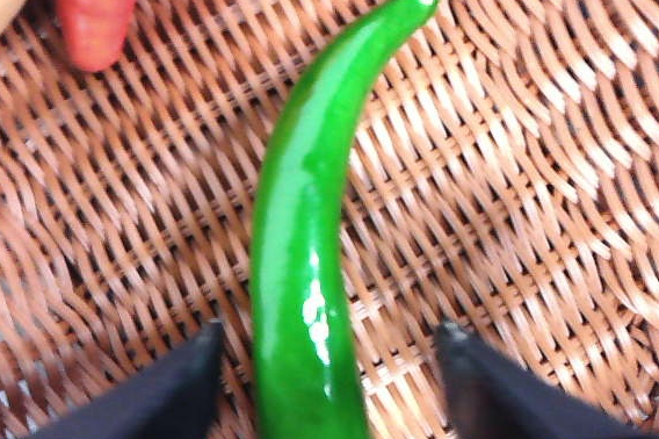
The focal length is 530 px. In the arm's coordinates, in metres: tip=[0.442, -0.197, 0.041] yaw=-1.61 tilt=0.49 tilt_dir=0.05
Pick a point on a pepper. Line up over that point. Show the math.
Pepper: at (305, 301)
Spot straight below the gripper: (331, 337)
Offset right in the picture ≈ -0.005 m
Offset up in the picture ≈ 0.009 m
Picture right, in the arm's axes = (cos(yaw), sin(yaw)) = (cos(-1.61), sin(-1.61)) = (-0.039, -0.999)
Picture up, in the arm's axes = (-sin(yaw), cos(yaw)) = (0.999, -0.039)
Move = offset right * picture right + offset up * picture up = -0.005 * (-0.039, -0.999) + 0.009 * (0.999, -0.039) = (0.009, 0.005) m
New position = tip + move = (0.442, -0.197) + (0.009, 0.005) = (0.451, -0.192) m
Distance to move = sqrt(0.009^2 + 0.005^2) = 0.010 m
Already lined up (within 0.02 m)? 0.010 < 0.02, so yes
